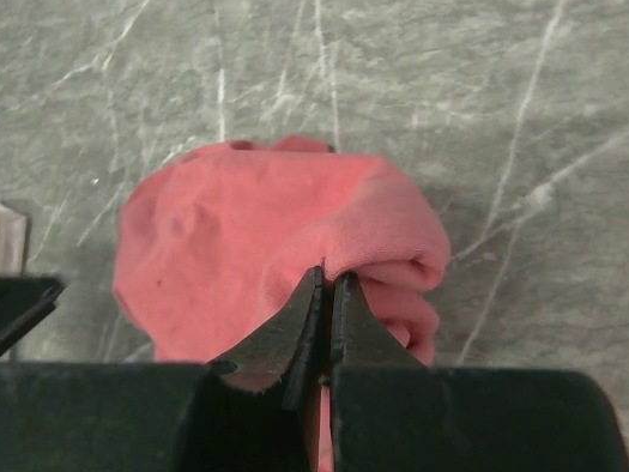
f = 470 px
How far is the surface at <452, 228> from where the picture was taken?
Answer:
Close to 33.8 centimetres.
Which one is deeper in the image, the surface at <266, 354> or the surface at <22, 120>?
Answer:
The surface at <22, 120> is deeper.
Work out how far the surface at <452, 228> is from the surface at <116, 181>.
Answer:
My estimate is 32.2 centimetres.
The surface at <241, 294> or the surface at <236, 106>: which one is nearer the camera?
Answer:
The surface at <241, 294> is closest.
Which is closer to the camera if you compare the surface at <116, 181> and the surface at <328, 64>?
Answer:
The surface at <328, 64>, I think.
